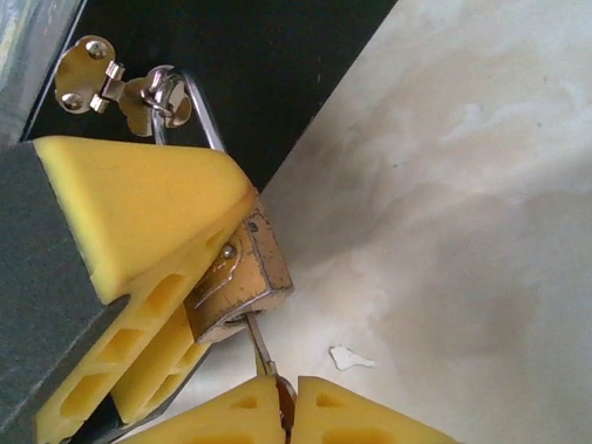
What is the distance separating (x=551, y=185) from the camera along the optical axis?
0.353 ft

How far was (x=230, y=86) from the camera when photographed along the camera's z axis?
0.142 metres

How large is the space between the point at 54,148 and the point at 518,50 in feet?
0.368

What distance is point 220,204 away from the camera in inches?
3.56

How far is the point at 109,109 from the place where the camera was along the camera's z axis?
0.410 ft

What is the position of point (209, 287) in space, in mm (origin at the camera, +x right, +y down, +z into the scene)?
(-19, 14, 99)

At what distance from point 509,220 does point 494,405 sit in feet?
0.142

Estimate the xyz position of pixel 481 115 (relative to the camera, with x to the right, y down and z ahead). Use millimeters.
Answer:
(49, -28, 124)

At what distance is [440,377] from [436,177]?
5.3cm

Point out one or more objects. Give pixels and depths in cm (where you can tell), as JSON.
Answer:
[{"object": "padlock", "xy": [266, 261], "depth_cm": 9.6}, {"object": "key", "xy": [259, 349]}]

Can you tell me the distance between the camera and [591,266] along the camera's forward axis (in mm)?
99

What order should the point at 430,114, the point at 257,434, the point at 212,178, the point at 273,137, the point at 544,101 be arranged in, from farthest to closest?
the point at 273,137
the point at 430,114
the point at 544,101
the point at 212,178
the point at 257,434

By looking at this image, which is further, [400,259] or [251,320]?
[400,259]

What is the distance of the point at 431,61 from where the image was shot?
139 mm

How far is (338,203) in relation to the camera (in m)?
0.153

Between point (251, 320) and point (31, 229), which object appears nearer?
point (31, 229)

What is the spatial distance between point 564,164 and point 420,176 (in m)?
0.037

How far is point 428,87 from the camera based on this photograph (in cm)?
13.8
